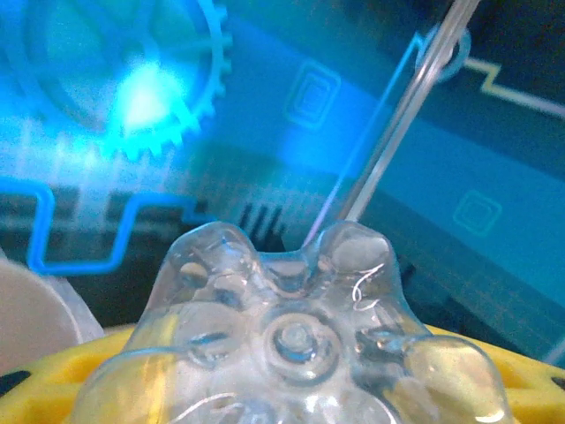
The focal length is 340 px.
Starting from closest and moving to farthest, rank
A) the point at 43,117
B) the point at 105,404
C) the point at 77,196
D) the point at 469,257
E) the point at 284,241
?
the point at 105,404
the point at 43,117
the point at 77,196
the point at 469,257
the point at 284,241

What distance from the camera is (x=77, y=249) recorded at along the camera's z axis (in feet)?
1.74

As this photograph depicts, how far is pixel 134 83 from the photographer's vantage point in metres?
0.46

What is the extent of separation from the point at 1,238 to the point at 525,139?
881 millimetres

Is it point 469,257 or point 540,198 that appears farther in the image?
point 469,257

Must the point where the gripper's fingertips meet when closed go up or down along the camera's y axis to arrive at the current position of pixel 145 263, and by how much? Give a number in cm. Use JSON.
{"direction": "down", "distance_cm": 6.1}

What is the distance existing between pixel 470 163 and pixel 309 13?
445 millimetres

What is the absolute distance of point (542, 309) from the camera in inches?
24.40

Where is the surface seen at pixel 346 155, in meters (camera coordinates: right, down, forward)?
(0.149, -0.131, 0.801)

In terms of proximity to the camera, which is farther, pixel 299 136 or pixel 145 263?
pixel 299 136

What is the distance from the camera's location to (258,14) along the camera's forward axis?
0.51m

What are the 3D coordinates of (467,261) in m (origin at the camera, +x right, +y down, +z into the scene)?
(0.387, 0.103, 0.713)

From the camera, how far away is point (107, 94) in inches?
17.46

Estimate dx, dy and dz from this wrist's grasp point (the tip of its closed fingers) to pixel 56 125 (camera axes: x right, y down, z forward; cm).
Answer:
(-28.5, -14.2, 33.5)

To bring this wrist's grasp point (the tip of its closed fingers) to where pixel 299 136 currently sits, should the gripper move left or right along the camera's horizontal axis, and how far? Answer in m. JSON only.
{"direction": "right", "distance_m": 0.033}

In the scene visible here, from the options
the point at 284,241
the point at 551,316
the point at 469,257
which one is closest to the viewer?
the point at 551,316

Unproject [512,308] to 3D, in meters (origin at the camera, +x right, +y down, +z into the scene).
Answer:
(0.441, 0.186, 0.652)

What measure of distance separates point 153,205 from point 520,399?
576mm

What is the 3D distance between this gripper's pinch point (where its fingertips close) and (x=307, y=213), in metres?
0.74

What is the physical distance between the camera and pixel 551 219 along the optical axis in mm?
617

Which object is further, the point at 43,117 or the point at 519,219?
the point at 519,219

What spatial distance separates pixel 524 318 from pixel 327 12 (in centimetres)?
65.9

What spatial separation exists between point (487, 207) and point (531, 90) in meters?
0.23

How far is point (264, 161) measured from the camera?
2.183 feet

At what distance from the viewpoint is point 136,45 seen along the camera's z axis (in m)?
0.43

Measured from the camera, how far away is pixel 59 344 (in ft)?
0.90

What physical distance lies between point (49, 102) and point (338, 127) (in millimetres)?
520
